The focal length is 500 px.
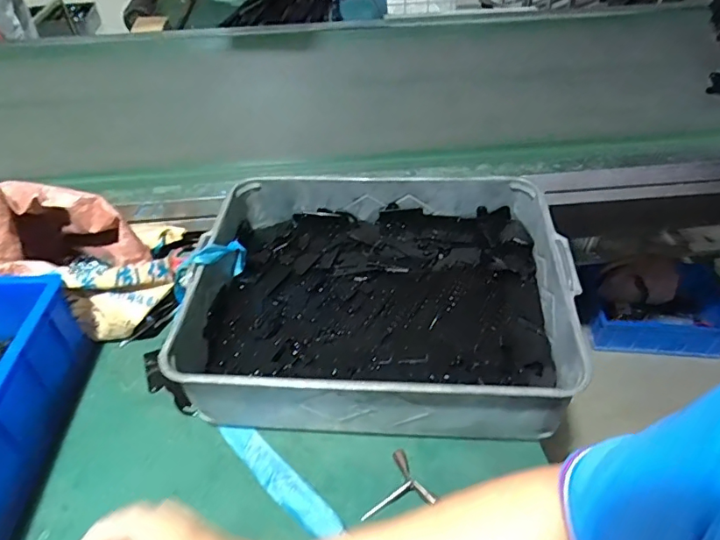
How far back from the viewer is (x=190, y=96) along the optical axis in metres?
1.362

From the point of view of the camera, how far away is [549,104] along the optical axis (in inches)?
41.00

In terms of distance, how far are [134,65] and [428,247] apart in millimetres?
978

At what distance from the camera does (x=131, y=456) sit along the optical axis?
64.1 centimetres

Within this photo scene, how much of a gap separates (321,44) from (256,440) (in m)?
1.026

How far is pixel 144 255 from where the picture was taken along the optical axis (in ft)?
2.467

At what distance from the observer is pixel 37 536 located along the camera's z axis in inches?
22.42

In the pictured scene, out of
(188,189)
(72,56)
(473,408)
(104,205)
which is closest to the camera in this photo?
(473,408)

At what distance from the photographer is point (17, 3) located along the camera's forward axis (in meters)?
1.914

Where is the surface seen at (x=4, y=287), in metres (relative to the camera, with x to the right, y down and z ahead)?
(-0.471, 0.023, 0.669)

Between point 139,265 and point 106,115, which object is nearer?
point 139,265

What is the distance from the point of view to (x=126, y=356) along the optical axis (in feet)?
2.451

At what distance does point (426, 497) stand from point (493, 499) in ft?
0.881

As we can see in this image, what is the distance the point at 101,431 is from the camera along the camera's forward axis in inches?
26.36

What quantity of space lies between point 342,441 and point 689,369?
45.88 inches

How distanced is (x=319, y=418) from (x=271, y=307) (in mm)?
196

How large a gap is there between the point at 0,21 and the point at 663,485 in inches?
97.01

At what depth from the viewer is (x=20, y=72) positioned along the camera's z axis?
1211 millimetres

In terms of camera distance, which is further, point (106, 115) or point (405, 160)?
point (106, 115)

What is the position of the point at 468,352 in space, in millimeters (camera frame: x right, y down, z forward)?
(146, 111, 679)

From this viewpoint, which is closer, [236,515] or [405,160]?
[236,515]

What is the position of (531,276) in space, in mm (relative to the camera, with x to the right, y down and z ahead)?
(253, 10, 744)

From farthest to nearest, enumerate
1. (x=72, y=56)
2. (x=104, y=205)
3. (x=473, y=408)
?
(x=72, y=56) → (x=104, y=205) → (x=473, y=408)
